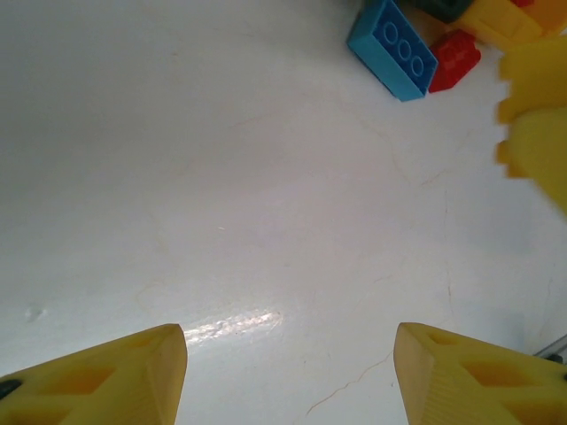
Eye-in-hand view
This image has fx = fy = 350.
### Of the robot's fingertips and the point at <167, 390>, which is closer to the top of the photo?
the robot's fingertips

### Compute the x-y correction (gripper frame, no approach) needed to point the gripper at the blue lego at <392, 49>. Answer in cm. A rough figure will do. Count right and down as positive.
[7, -7]

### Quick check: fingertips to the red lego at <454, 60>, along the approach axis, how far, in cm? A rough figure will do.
22

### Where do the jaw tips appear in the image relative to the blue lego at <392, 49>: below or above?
below

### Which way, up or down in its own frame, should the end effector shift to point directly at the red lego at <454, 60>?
up

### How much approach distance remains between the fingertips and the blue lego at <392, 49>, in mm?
180

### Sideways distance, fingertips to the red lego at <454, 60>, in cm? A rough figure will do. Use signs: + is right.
13

